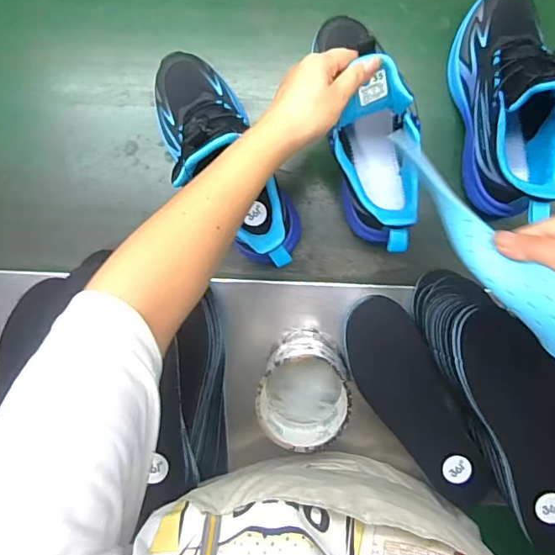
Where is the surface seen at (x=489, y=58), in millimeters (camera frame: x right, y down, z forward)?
(219, -226, 461)

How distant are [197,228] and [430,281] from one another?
0.913 feet

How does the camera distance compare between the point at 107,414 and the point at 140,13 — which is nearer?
the point at 107,414

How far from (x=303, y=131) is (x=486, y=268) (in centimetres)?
16.8

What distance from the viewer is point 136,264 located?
30.2 cm

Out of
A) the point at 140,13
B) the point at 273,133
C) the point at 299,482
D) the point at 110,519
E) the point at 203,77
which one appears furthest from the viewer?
the point at 140,13

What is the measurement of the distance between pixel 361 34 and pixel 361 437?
45.2 centimetres

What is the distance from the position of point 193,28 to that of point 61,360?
0.424 meters

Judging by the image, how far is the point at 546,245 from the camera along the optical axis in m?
0.275

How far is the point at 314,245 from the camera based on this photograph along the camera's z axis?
0.542 meters

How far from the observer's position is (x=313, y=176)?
0.538 meters

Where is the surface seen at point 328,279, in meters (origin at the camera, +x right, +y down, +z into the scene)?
(0.059, 0.001, 0.548)

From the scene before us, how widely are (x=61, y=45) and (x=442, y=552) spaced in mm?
607

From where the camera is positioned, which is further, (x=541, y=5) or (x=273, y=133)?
(x=541, y=5)

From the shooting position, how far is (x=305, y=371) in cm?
47.4

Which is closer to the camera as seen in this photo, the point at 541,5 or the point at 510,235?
the point at 510,235

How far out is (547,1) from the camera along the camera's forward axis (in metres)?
0.511

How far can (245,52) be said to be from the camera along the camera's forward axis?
1.754ft

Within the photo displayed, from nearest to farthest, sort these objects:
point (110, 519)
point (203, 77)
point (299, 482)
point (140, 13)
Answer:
1. point (110, 519)
2. point (299, 482)
3. point (203, 77)
4. point (140, 13)

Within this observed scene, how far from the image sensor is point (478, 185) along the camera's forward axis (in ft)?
1.618

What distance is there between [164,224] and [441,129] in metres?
0.366

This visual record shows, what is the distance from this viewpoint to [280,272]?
0.554 meters

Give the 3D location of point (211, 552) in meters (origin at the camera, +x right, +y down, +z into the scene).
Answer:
(-0.032, 0.135, 0.246)
